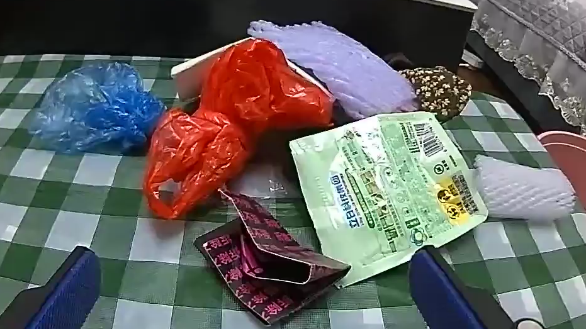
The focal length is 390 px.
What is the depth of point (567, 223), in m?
0.24
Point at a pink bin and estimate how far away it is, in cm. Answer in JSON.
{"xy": [579, 168], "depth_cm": 41.8}
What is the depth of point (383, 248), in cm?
21.5
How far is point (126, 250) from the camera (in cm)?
21.9
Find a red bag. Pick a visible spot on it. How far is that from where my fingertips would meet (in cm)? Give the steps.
Where the fingertips would meet: pixel (255, 240), depth ≈ 13.1 cm
Red bag: pixel (250, 94), depth ≈ 25.0 cm
Forward = object depth − fingertip depth = 25.0 − 13.1 = 11.9 cm
Right of the fingertips ≈ -0.3 cm
Down from the fingertips ≈ -6.4 cm
Distance = √(forward² + right² + down²) = √(11.9² + (-0.3)² + (-6.4)²) = 13.5 cm
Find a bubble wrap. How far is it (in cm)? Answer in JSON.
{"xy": [513, 190], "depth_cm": 24.0}
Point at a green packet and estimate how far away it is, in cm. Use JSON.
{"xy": [387, 185], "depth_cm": 23.0}
